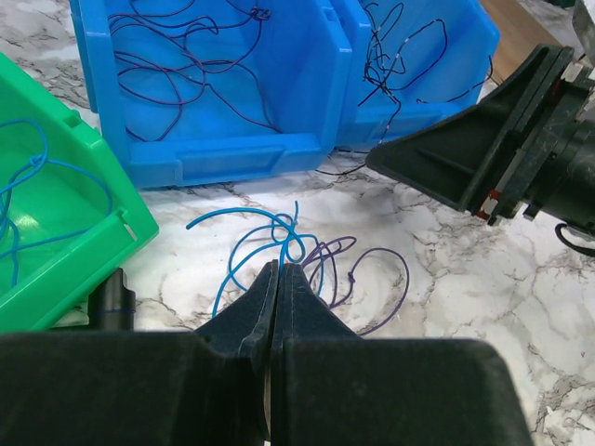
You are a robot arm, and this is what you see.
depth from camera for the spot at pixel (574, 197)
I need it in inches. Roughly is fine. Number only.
8
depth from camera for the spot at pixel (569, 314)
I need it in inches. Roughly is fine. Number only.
15
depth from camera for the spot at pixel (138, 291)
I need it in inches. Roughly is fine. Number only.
9
